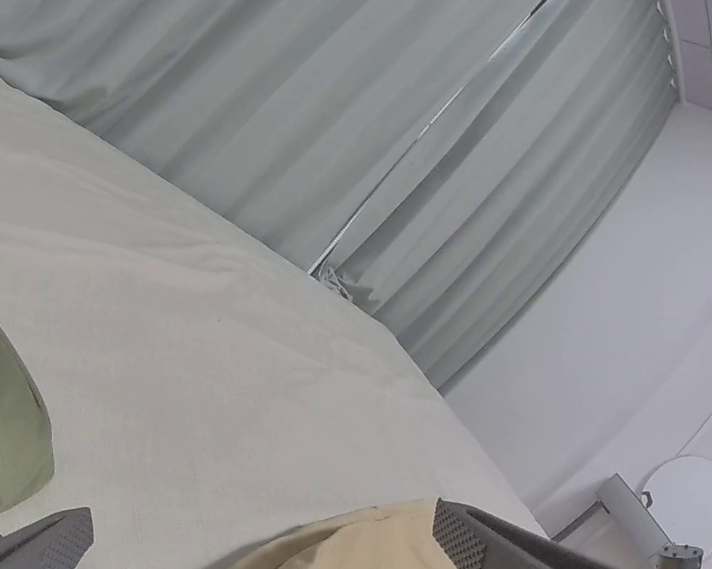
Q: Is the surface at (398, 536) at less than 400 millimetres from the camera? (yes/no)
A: yes
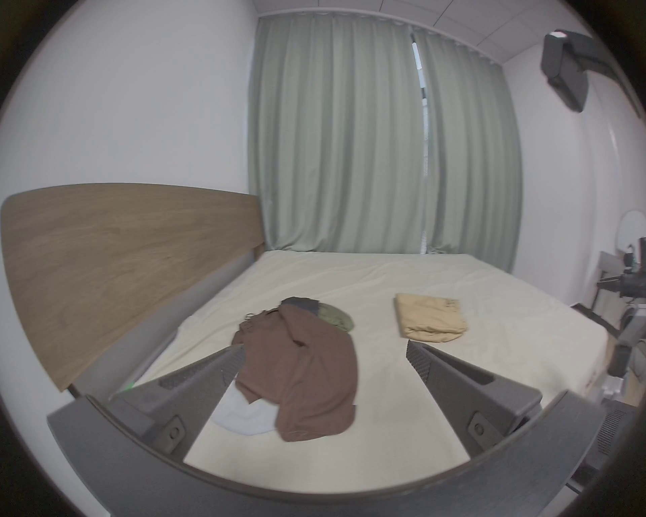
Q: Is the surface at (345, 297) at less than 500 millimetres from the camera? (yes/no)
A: no
